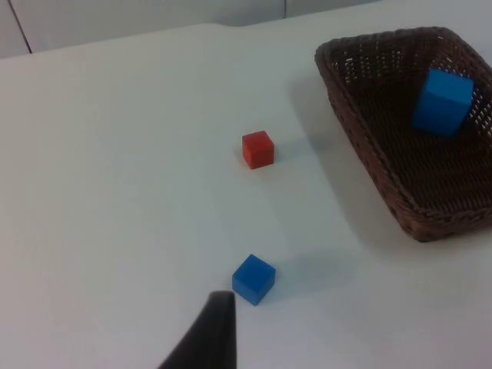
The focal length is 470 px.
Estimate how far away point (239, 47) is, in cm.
70.8
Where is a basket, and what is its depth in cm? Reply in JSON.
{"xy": [433, 180], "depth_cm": 51.7}
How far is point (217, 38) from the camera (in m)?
0.72
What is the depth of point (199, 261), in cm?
46.2
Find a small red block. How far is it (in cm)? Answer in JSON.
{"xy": [258, 147], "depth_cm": 52.7}
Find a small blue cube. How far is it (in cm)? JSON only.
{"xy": [254, 278], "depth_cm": 42.0}
